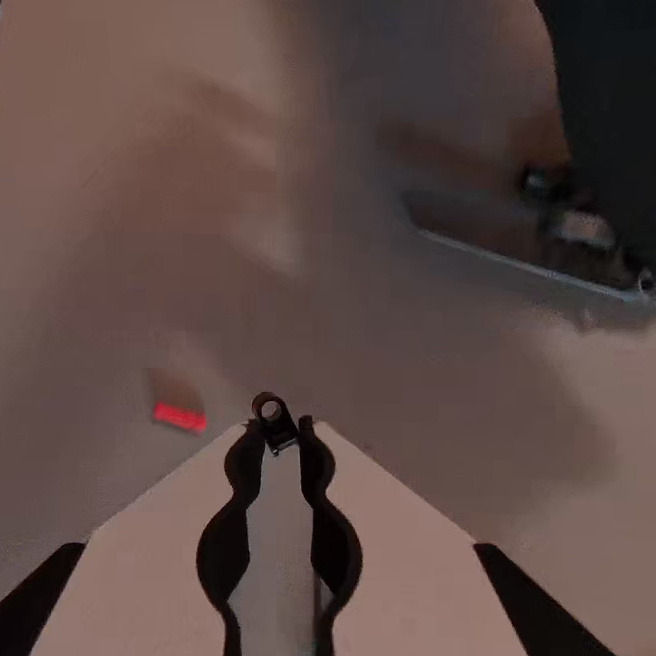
deeper object, pixel column 62, row 497 vs pixel column 278, row 96: Pixel column 278, row 96.
farther from camera (pixel column 592, row 164 vs pixel column 168, row 372): Pixel column 168, row 372.
depth at pixel column 527, row 480: 20.0 cm.
Distance (pixel column 527, row 480, pixel column 593, row 459): 2.4 cm.
